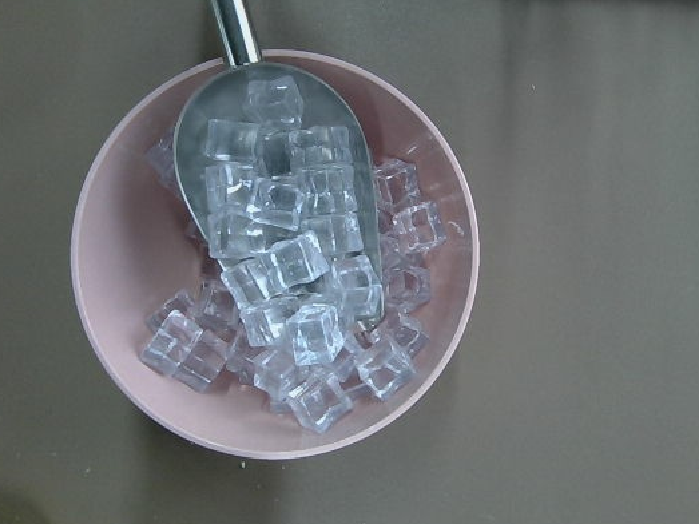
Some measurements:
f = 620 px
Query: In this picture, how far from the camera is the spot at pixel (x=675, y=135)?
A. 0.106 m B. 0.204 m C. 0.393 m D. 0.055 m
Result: C
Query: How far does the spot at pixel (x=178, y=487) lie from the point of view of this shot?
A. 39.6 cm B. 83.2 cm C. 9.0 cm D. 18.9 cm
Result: A
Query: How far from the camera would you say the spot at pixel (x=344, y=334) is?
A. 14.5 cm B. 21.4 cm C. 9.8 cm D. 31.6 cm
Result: D
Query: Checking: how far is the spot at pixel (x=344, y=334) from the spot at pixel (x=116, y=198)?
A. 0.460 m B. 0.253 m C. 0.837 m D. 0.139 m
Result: D
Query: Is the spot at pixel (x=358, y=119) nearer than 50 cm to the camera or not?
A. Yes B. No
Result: A
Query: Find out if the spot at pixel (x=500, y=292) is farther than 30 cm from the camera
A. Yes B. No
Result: A
